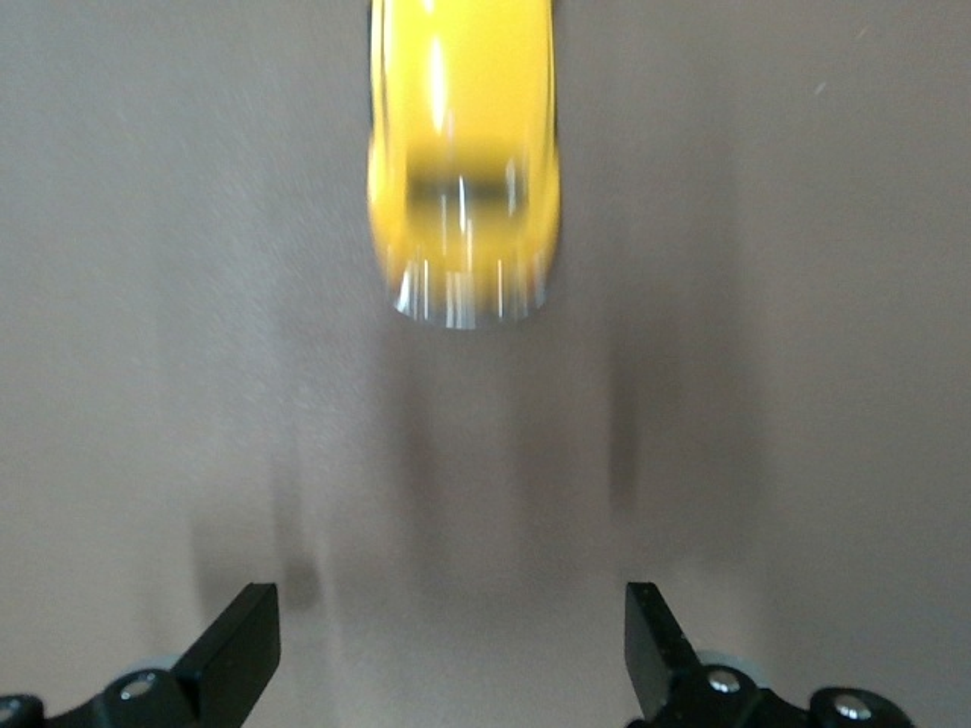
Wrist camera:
> fingers -> the yellow beetle car seen at 463,155: lateral, vertical, depth? Roughly is fine. Write numbers in words.
Right zero centimetres, then up eleven centimetres, then back two centimetres
